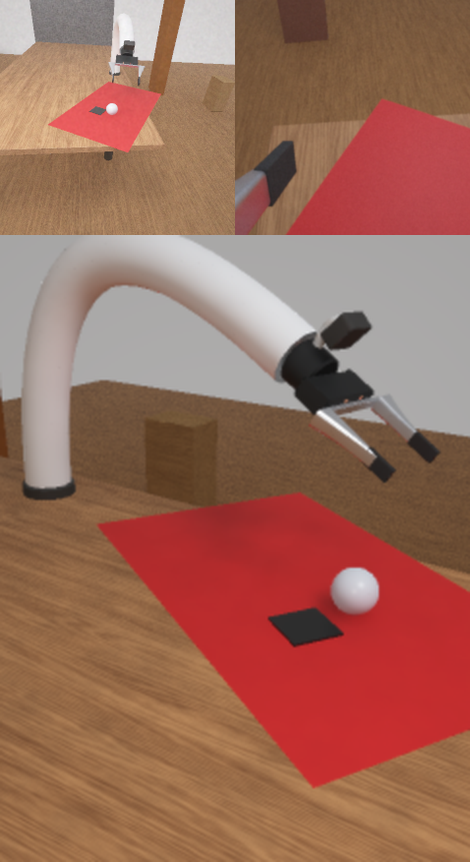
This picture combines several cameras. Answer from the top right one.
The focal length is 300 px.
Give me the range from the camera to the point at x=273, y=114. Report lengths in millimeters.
It's roughly 1745 mm from the lens.
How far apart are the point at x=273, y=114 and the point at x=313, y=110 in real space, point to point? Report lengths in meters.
About 0.236 m.
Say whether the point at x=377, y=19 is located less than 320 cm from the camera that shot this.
yes
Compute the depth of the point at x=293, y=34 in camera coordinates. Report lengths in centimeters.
Estimated at 223.7 cm.
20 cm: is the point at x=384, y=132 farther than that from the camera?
yes
